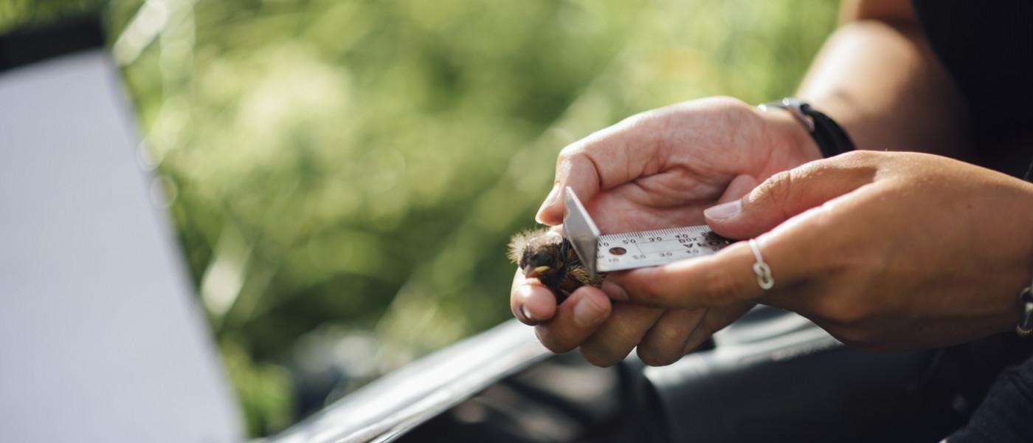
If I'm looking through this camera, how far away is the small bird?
37.9 centimeters.
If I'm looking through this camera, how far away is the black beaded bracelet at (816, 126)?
45.5 centimeters.
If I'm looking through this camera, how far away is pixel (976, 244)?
32.1 centimeters.
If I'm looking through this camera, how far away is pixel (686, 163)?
43.6 centimeters.
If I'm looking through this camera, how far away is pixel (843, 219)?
31.6 centimeters.
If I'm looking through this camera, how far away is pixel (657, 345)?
38.2 centimeters.
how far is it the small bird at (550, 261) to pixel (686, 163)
10.2 centimeters.
